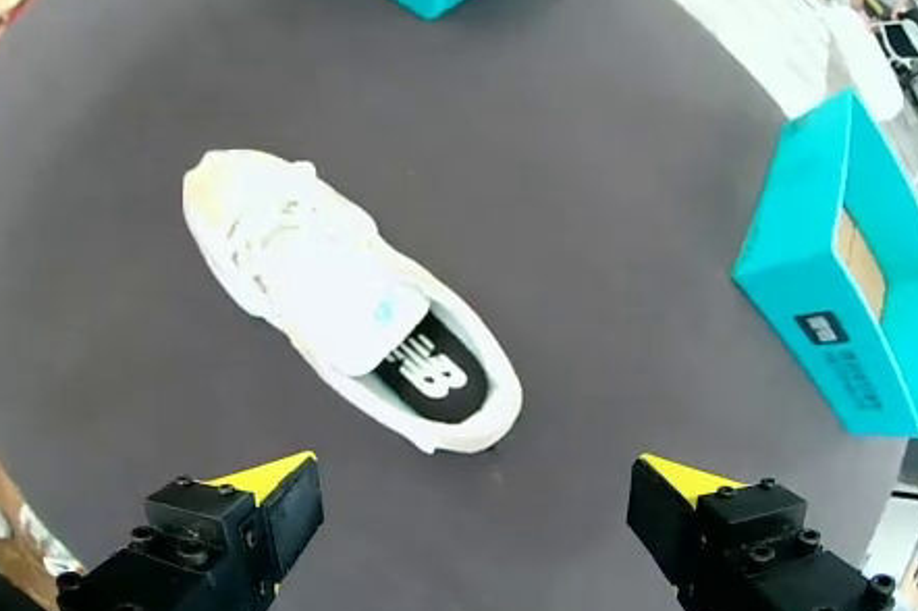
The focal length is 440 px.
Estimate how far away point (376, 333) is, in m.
0.230
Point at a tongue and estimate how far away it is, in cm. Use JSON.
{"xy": [339, 302], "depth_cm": 23.0}
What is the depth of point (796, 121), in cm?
45.1
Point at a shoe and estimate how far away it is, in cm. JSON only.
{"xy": [289, 248], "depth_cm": 23.9}
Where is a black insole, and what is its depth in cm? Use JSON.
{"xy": [433, 373], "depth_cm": 29.4}
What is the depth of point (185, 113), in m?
0.307
